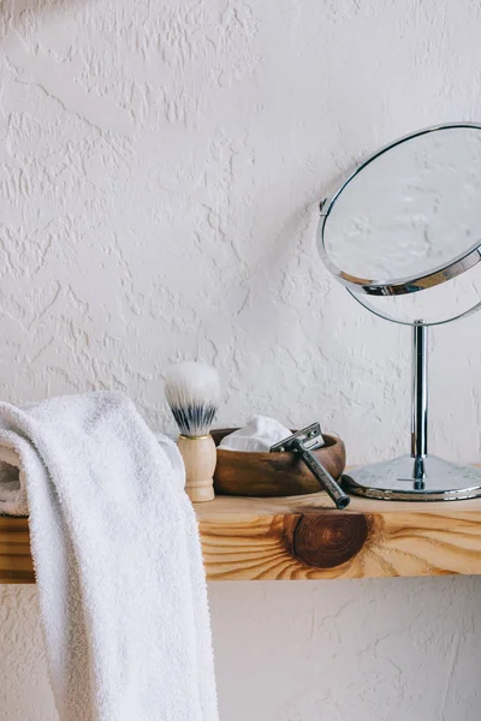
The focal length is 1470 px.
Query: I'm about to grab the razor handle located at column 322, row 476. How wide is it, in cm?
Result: 1.0 centimeters.
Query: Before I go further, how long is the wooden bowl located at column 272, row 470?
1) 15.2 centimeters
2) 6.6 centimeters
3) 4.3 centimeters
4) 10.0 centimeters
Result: 4
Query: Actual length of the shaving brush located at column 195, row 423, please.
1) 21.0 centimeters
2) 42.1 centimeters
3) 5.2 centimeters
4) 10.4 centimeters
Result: 4
